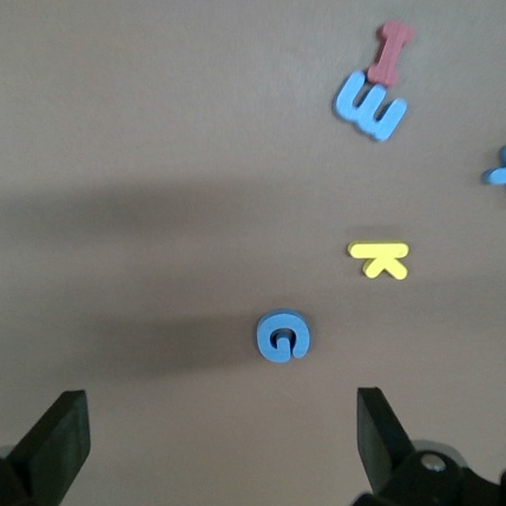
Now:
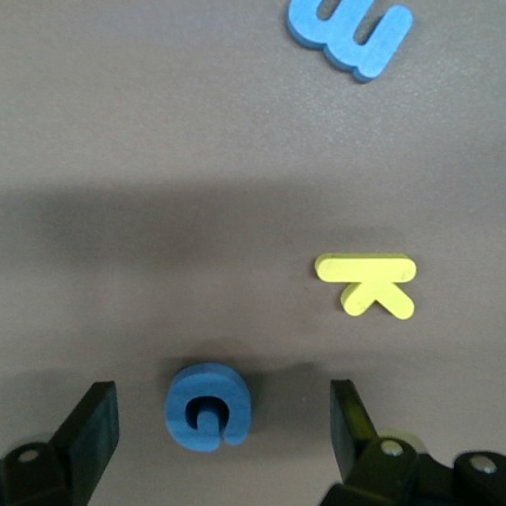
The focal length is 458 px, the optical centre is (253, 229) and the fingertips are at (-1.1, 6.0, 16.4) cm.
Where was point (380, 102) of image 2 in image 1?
[386, 152]
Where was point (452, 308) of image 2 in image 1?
[429, 273]
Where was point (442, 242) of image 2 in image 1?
[423, 233]
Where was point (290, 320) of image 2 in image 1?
[332, 281]
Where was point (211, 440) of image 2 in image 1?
[286, 355]
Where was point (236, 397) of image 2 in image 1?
[300, 328]
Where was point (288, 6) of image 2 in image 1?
[335, 99]
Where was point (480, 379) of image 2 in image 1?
[446, 315]
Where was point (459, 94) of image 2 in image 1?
[432, 148]
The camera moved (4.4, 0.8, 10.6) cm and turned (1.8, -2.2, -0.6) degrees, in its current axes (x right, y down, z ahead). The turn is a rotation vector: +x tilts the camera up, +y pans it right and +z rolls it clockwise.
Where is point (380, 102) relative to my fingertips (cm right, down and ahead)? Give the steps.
Same point in image 1: (386, 152)
Lens distortion: small
Corrected for the turn = (386, 152) rotated by (-1.8, 2.2, 0.6) degrees = (405, 167)
Parallax in y = 167 - 102 = 65 px
Pixels from centre = 167 - 229 = -62 px
Depth = (focal length * move down - pixels from centre * move ahead) / parallax = (458 * 0.8 - (-62) * 10.6) / 65 = (366.4 - (-657.2)) / 65 = 1023.6 / 65 = 15.7 cm
Right of the camera = (x - centre x) * depth / focal length = (380 - 253) * 15.7 / 458 = 4.4 cm
Down from the camera = (y - centre y) * depth / focal length = (102 - 229) * 15.7 / 458 = -4.4 cm
From the fingertips = (right, down, depth) - fingertips = (4.4, -4.4, 15.7) - (-1.1, 6.0, 16.4) = (5.5, -10.4, -0.7) cm
If I closed now, would that point be between the fingertips? no
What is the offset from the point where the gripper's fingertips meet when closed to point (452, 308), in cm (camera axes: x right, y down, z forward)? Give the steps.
Same point in image 1: (429, 273)
Lens distortion: small
Corrected for the turn = (429, 273) rotated by (-1.8, 2.2, 0.6) degrees = (450, 290)
Parallax in y = 290 - 308 = -18 px
Pixels from centre = 290 - 229 = 61 px
Depth = (focal length * move down - pixels from centre * move ahead) / parallax = (458 * 0.8 - 61 * 10.6) / (-18) = (366.4 - 646.6) / (-18) = -280.2 / (-18) = 15.6 cm
Right of the camera = (x - centre x) * depth / focal length = (452 - 253) * 15.6 / 458 = 6.8 cm
Down from the camera = (y - centre y) * depth / focal length = (308 - 229) * 15.6 / 458 = 2.7 cm
From the fingertips = (right, down, depth) - fingertips = (6.8, 2.7, 15.6) - (-1.1, 6.0, 16.4) = (7.9, -3.3, -0.8) cm
If I closed now, would that point be between the fingertips? no
